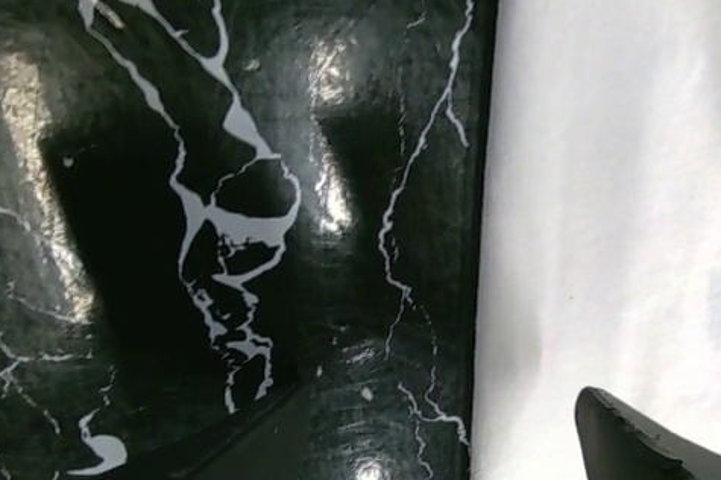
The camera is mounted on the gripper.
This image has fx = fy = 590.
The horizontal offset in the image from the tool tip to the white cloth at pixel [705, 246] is 7.7 cm to the right.
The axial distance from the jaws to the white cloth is 4.7 cm.
